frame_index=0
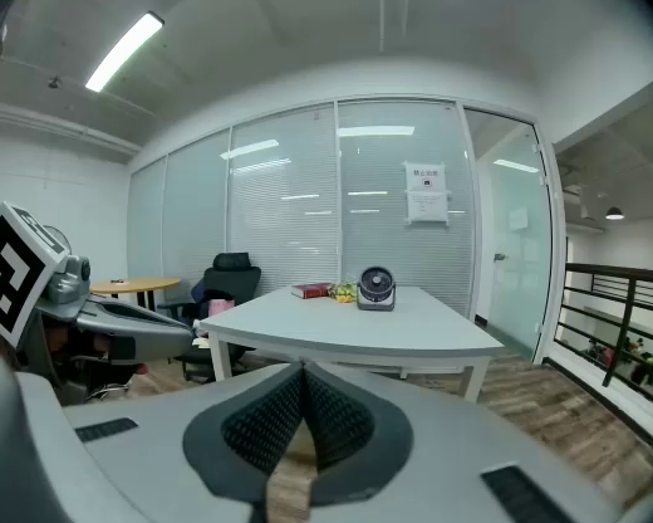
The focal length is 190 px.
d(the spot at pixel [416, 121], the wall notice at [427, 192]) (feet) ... 2.2
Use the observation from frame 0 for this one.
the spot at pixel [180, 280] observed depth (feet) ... 5.6
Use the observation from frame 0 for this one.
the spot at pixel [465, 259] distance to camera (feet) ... 4.5
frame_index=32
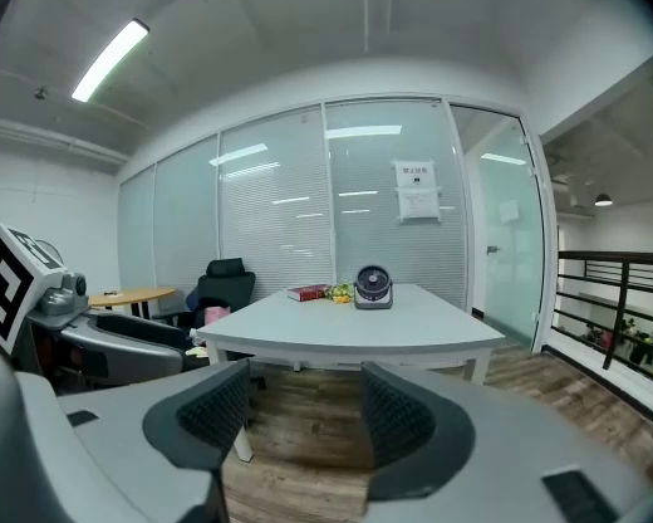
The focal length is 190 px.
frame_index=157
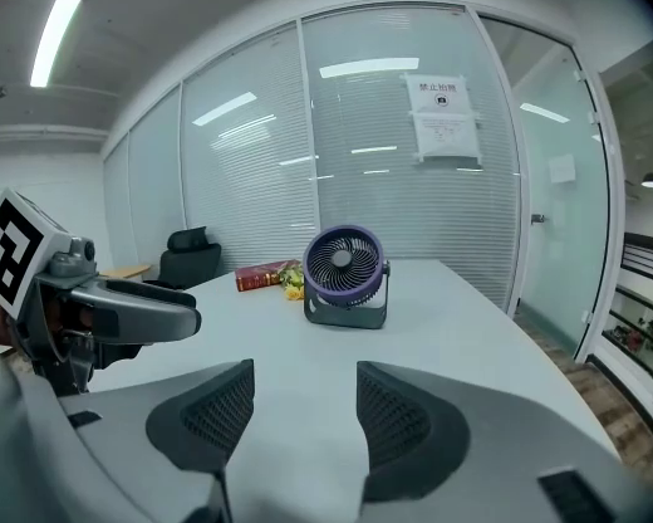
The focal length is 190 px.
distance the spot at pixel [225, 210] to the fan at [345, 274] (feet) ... 3.8
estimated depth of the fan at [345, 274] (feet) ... 1.1
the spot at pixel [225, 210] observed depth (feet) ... 3.8
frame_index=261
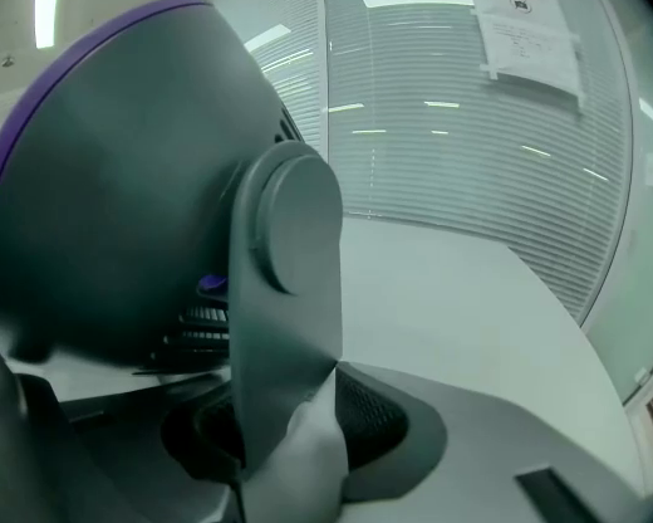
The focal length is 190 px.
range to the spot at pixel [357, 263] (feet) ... 1.0
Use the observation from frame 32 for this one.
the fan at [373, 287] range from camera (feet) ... 2.7
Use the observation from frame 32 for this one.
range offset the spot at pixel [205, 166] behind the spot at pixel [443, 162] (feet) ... 1.0
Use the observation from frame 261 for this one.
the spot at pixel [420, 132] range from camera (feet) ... 1.6
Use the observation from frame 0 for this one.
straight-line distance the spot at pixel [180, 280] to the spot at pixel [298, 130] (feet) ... 6.5
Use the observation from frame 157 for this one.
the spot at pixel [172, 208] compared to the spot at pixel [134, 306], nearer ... spot at pixel [134, 306]
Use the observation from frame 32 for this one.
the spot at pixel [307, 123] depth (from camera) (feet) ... 5.0
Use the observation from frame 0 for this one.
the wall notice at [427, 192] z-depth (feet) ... 4.6
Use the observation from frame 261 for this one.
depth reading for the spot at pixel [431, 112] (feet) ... 1.5
